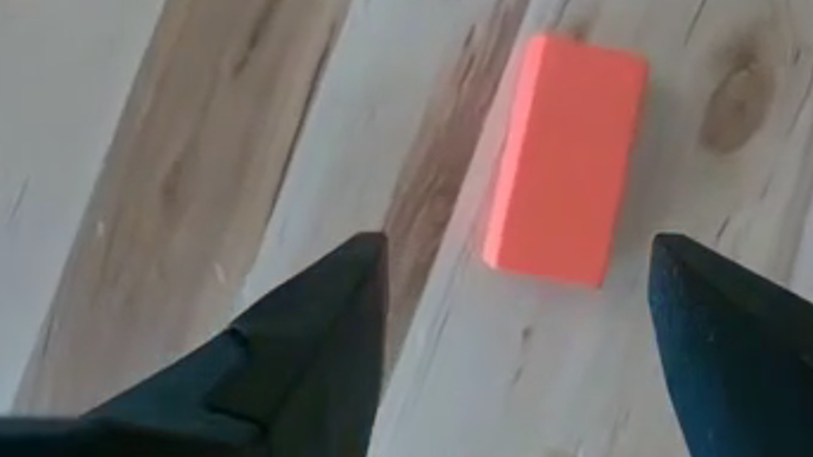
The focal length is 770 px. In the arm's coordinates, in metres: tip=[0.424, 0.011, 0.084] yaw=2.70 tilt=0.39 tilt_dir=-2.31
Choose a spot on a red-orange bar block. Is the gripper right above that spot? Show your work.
Red-orange bar block: pixel (565, 157)
Going straight down, the gripper lands at: (461, 221)
Offset right in the picture ≈ 0.024 m
Offset up in the picture ≈ 0.017 m
Picture right, in the arm's axes = (cos(yaw), sin(yaw)) = (cos(2.70), sin(2.70)) = (-0.904, 0.427)
Picture up, in the arm's axes = (-sin(yaw), cos(yaw)) = (-0.427, -0.904)
Move = offset right · picture right + offset up · picture up = 0.024 · (-0.904, 0.427) + 0.017 · (-0.427, -0.904) = (-0.029, -0.005) m
New position = tip + move = (0.424, 0.011) + (-0.029, -0.005) = (0.395, 0.006) m
Length of the move = √((-0.029)² + (-0.005)²) = 0.029 m
Lined up (within 0.02 m)? 0.029 ≥ 0.02, so no
